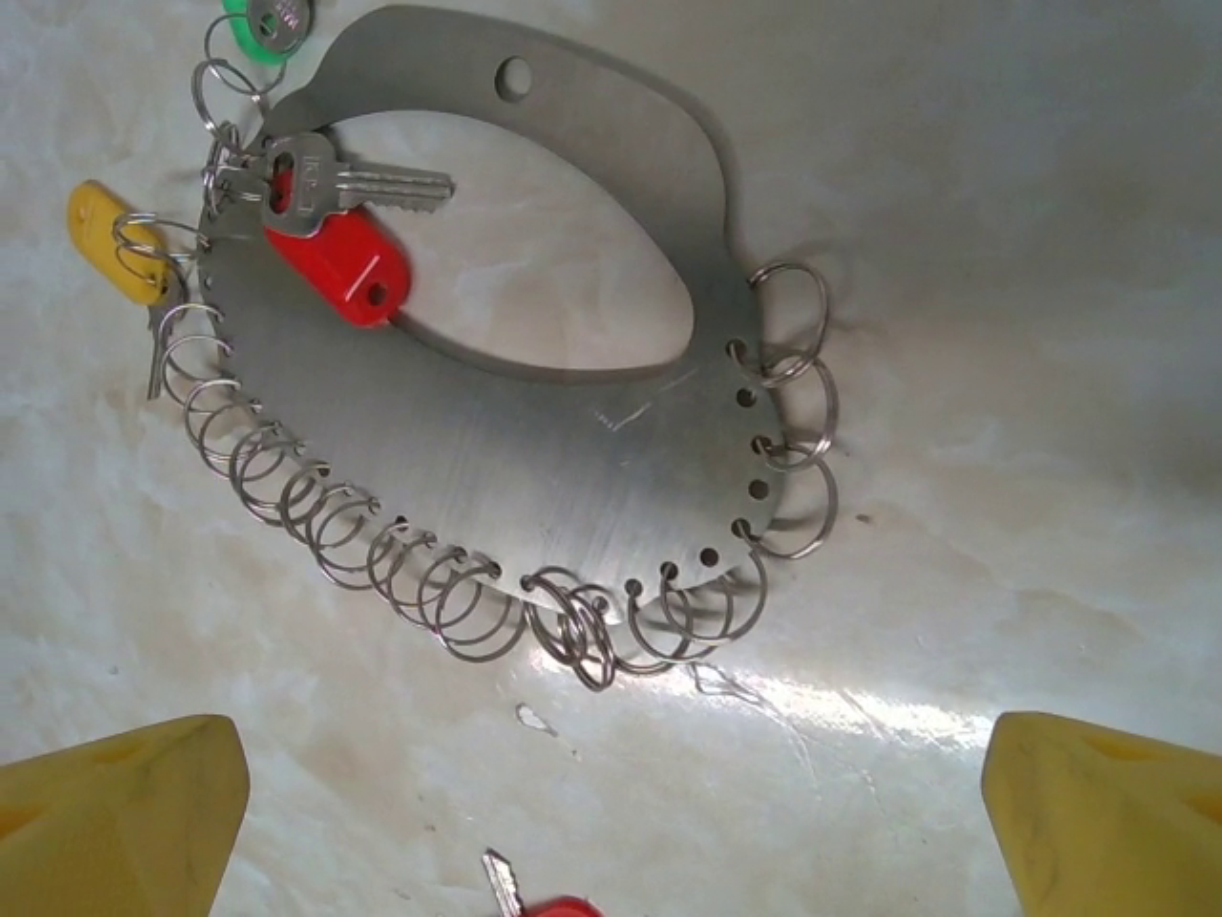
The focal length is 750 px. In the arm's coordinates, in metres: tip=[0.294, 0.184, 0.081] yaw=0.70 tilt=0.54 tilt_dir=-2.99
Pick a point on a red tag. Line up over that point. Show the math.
Red tag: at (350, 262)
Going straight down, the gripper lands at: (770, 579)
Gap right in the image ~ -0.103 m
Gap up in the image ~ 0.067 m
Image right, in the arm's axes = (cos(yaw), sin(yaw)) = (cos(0.70), sin(0.70)) = (0.765, 0.644)
Image up, in the arm's axes = (-sin(yaw), cos(yaw)) = (-0.644, 0.765)
Move = gap right * image right + gap up * image up = -0.103 * (0.765, 0.644) + 0.067 * (-0.644, 0.765) = (-0.122, -0.015) m
Goal = tip + move = (0.294, 0.184) + (-0.122, -0.015) = (0.172, 0.169) m
Distance to move = sqrt((-0.122)**2 + (-0.015)**2) = 0.123 m
Lined up already (within 0.02 m)? 0.123 >= 0.02, so no
